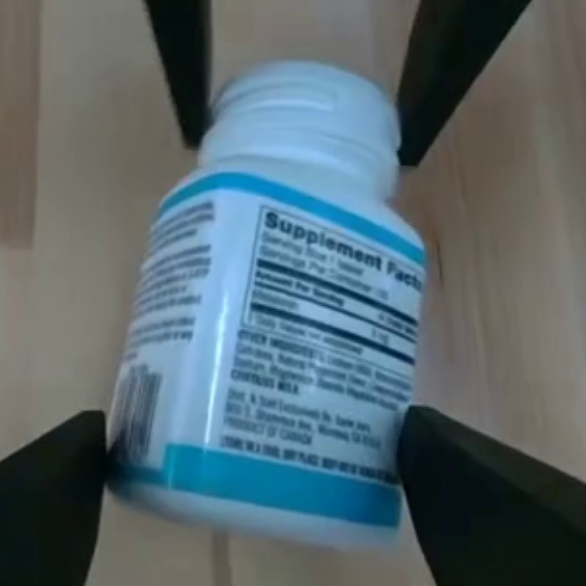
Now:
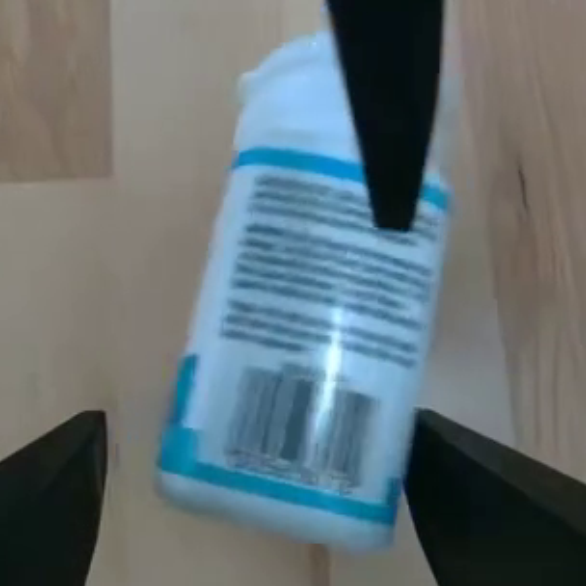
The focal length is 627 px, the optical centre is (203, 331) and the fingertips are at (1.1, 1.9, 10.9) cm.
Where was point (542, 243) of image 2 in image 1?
[457, 315]
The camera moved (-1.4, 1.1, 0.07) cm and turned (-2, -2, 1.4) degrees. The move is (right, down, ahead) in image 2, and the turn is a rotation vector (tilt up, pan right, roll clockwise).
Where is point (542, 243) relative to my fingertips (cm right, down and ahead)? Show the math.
Match in image 1: (457, 315)
Lens distortion: small
Without the rotation = (457, 315) rotated by (2, 2, -1.4) degrees = (483, 286)
Shift in x = 483 − 542 = -59 px
Pixels from centre = 483 − 203 = 280 px
Depth = (focal length × move right − pixels from centre × move ahead) / shift = (627 × (-1.4) − 280 × 0.07) / (-59) = (-877.8 − 19.6) / (-59) = -897.4 / (-59) = 15.2 cm
Right of the camera = (x − centre x) × depth / focal length = (542 − 203) × 15.2 / 627 = 8.2 cm
Down from the camera = (y − centre y) × depth / focal length = (243 − 331) × 15.2 / 627 = -2.1 cm
Offset = (right, down, depth) − fingertips = (8.2, -2.1, 15.2) − (1.1, 1.9, 10.9) = (7.1, -4.0, 4.3) cm
Between the fingers? no
